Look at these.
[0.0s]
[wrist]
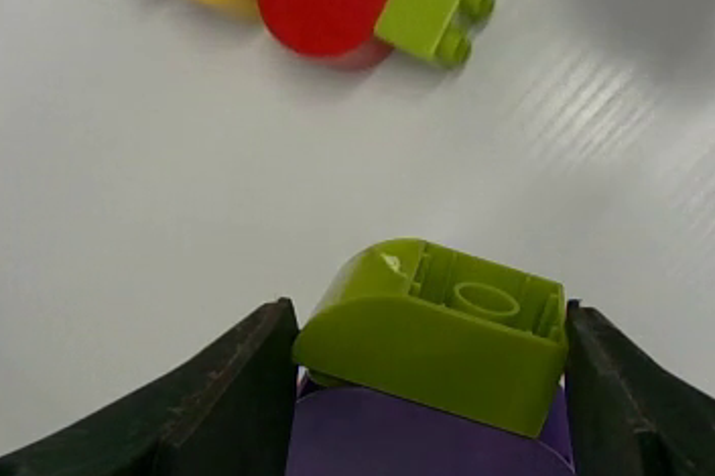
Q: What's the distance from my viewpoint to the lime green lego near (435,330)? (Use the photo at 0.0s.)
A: Approx. 13.6 centimetres.
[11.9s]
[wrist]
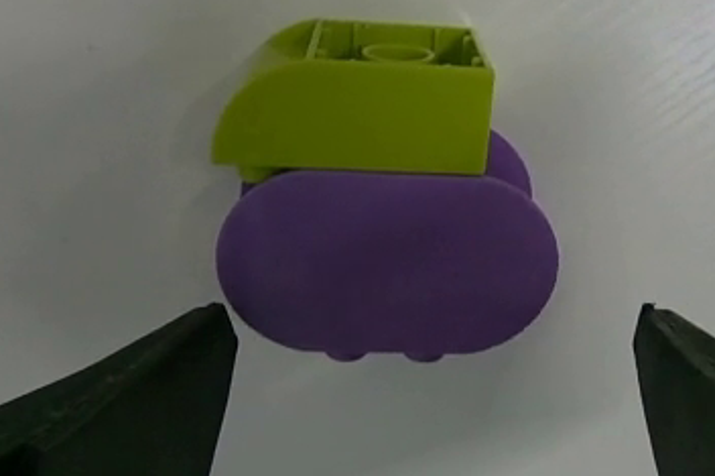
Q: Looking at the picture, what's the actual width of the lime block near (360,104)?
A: Approx. 4.4 centimetres.
